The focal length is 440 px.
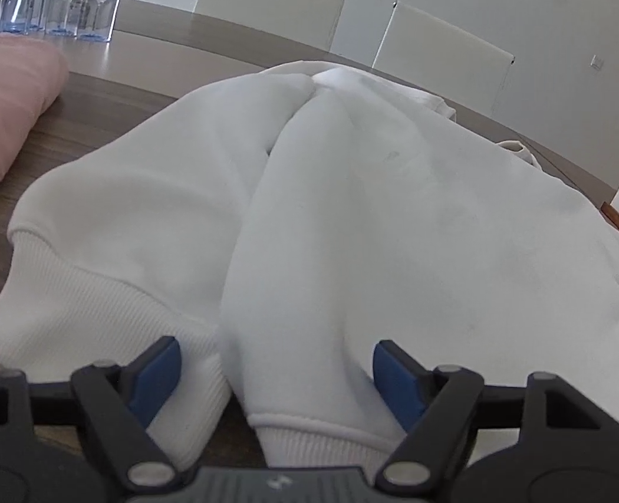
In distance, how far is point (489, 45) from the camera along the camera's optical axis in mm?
1131

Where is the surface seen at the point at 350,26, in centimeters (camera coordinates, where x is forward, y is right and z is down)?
(210.7, 23.0, -118.3)

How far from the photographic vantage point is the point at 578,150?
2431 millimetres

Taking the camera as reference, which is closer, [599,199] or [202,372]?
[202,372]

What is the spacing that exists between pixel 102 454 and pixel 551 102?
2842 millimetres

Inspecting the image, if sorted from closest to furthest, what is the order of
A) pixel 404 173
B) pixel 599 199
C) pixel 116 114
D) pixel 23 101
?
pixel 23 101 < pixel 116 114 < pixel 404 173 < pixel 599 199

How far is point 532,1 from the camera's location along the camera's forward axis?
1.968 meters

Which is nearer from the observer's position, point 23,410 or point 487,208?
point 23,410

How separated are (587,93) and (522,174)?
251.7cm

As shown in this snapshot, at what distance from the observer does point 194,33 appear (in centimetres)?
71.6

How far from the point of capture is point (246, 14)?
41.56 inches

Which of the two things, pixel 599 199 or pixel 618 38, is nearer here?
pixel 599 199

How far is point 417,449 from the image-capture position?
0.069m

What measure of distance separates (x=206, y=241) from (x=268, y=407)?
95mm

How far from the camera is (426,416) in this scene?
3.15 inches

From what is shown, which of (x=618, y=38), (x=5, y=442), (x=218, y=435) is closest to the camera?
(x=5, y=442)

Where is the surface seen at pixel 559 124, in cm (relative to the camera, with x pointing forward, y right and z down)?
(234.9, 157.0, -78.0)

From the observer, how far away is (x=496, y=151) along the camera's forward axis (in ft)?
1.445

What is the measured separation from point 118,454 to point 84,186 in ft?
0.504

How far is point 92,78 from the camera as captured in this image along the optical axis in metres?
0.363

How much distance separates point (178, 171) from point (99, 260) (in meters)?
0.091

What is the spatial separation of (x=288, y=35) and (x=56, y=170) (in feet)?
3.486

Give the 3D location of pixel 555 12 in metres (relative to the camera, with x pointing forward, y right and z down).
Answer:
(1.988, 1.449, -1.365)
